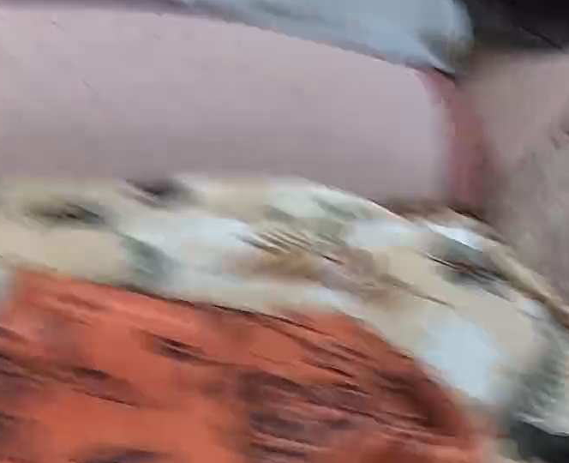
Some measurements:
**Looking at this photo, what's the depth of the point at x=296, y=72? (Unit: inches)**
23.4

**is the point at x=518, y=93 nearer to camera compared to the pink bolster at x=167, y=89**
Nope.

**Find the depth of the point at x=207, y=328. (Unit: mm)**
315

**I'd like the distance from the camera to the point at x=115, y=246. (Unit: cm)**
43.4

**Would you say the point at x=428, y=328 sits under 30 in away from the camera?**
Yep.

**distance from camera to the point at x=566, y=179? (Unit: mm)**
613

